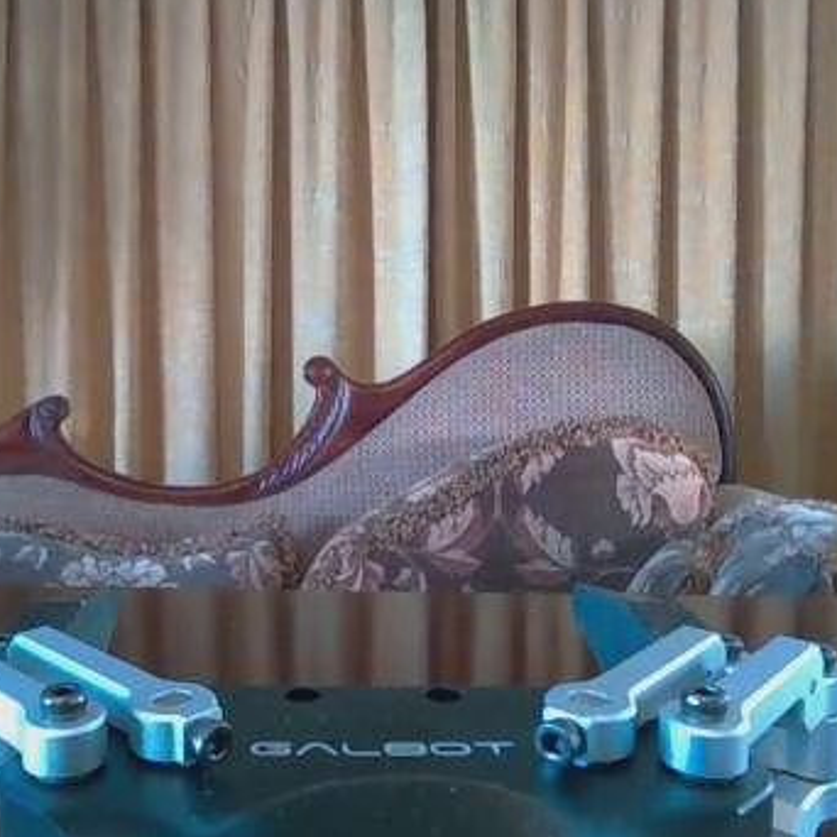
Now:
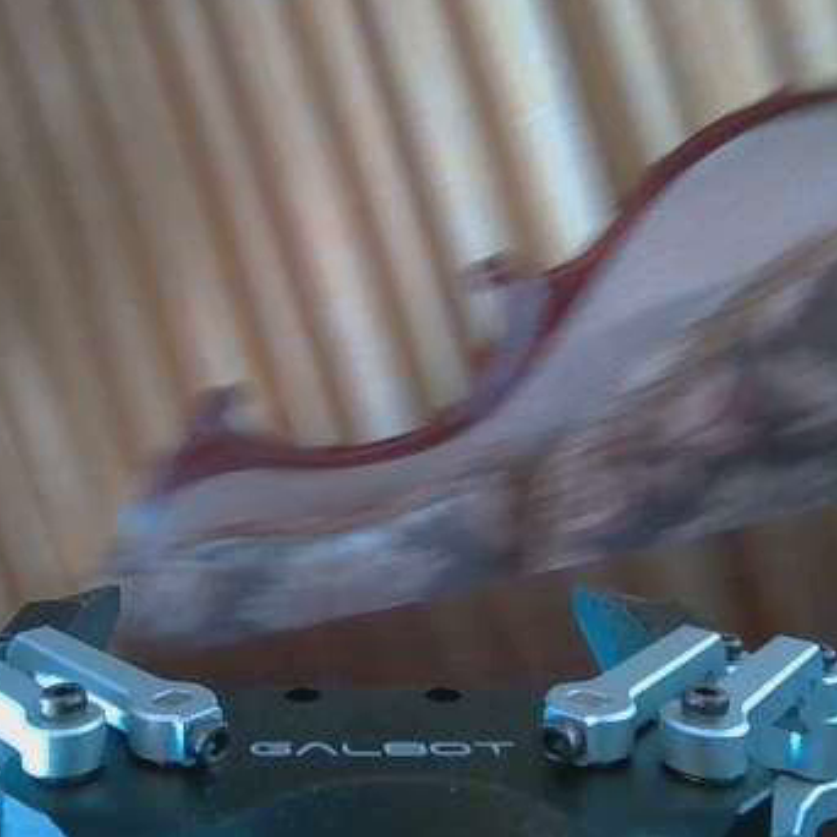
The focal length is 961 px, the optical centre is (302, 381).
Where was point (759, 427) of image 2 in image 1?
[485, 561]
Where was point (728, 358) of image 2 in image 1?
[486, 497]
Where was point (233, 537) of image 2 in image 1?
[25, 533]
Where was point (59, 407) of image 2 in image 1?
out of view
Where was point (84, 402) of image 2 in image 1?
out of view
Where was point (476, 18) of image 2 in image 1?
[369, 154]
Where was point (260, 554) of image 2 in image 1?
[46, 554]
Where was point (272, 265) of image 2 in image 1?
[127, 303]
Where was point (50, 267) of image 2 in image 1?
out of view
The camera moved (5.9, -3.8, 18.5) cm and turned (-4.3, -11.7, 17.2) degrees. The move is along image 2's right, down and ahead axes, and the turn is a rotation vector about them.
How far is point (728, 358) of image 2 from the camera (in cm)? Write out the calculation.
In image 1: (486, 497)
Lens distortion: small
Without the rotation = (486, 497) rotated by (4.3, 11.7, -17.2) degrees = (714, 337)
Shift in y = 337 - 358 = -21 px
Pixels from centre = 337 - 381 = -44 px
Depth = (focal length * move down - pixels from centre * move ahead) / shift = (961 * (-3.8) - (-44) * 18.5) / (-21) = (-3651.8 - (-814)) / (-21) = -2837.8 / (-21) = 135.1 cm
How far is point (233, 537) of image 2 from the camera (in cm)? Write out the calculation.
In image 1: (25, 533)
Lens distortion: small
Without the rotation = (25, 533) rotated by (4.3, 11.7, -17.2) degrees = (271, 500)
Shift in x = 271 - 233 = 38 px
Pixels from centre = 271 - 302 = -31 px
Depth = (focal length * move right - pixels from centre * move ahead) / shift = (961 * 5.9 - (-31) * 18.5) / 38 = (5669.9 - (-573.5)) / 38 = 6243.4 / 38 = 164.3 cm
